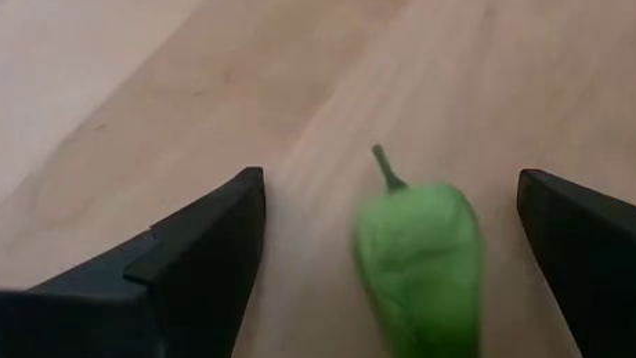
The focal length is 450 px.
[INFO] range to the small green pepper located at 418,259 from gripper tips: 0.017 m
